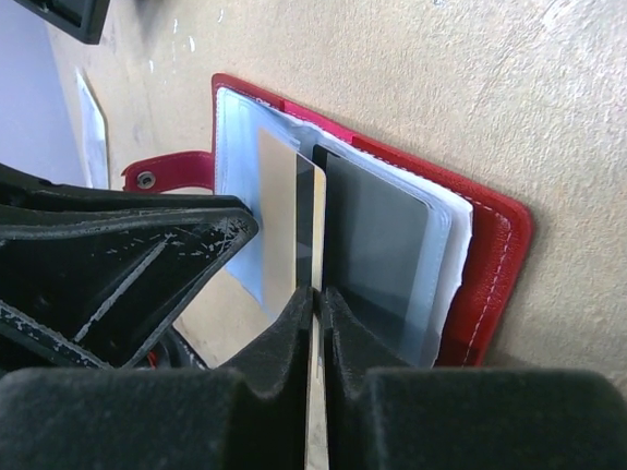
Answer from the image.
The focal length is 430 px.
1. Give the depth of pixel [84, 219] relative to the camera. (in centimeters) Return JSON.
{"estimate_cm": 14.7}
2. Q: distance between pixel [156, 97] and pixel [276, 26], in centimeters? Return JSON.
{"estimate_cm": 15.3}
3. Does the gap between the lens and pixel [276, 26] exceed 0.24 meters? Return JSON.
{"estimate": false}
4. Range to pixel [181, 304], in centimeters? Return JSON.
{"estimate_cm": 17.1}
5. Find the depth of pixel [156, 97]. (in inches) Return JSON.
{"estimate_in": 11.1}
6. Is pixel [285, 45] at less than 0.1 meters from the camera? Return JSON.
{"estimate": false}
